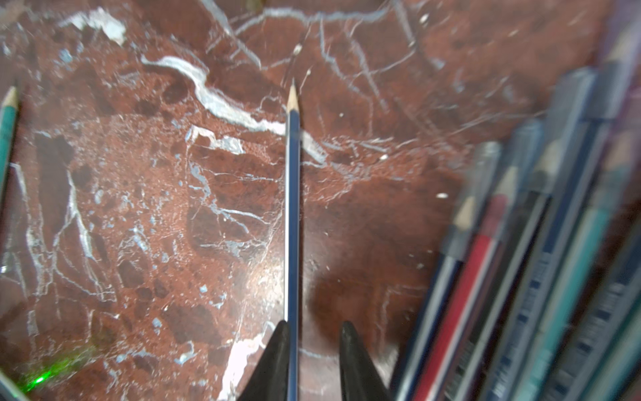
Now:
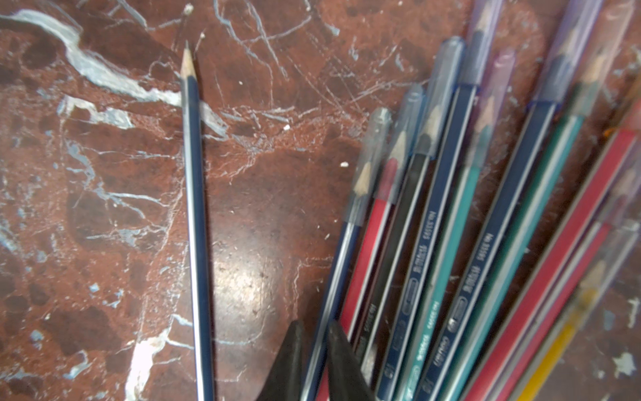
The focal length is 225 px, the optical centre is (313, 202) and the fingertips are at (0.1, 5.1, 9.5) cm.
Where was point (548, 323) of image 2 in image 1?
out of view
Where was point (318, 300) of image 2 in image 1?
[408, 329]
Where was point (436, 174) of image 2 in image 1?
[554, 213]
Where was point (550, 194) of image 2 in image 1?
out of view
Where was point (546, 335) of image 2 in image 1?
out of view
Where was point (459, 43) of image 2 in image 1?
[589, 74]
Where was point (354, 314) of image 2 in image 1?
[448, 348]
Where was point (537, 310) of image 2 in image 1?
out of view
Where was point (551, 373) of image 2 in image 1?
out of view
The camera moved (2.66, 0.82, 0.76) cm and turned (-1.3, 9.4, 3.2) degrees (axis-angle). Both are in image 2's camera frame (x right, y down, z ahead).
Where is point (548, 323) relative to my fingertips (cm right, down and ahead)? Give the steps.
In image 1: out of view, so can't triangulate
Estimated depth ≈ 9.4 cm
Right of the camera ≈ 9.8 cm
Down from the camera ≈ 4.8 cm
From the fingertips = (right, down, depth) − fingertips = (9.8, 4.8, 9.4) − (0.1, 5.1, 9.5) = (9.7, -0.3, -0.1) cm
Between the fingers? no
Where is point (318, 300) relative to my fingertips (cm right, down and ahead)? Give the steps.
In image 1: (408, 329)
Lens distortion: small
Without the rotation = (408, 329) rotated by (1.3, -9.4, -3.2) degrees = (372, 312)
Parallax in x = 372 − 318 = 54 px
Pixels from centre = 372 − 313 = 59 px
Depth = (focal length × move right − pixels from centre × move ahead) ÷ parallax = (225 × 2.66 − 59 × 0.76) ÷ 54 = (598.5 − 44.84) ÷ 54 = 553.66 ÷ 54 = 10.3 cm
Right of the camera ≈ 0.2 cm
Down from the camera ≈ 4.1 cm
From the fingertips = (right, down, depth) − fingertips = (0.2, 4.1, 10.3) − (0.1, 5.1, 9.5) = (0.1, -1.0, 0.8) cm
Between the fingers? maybe
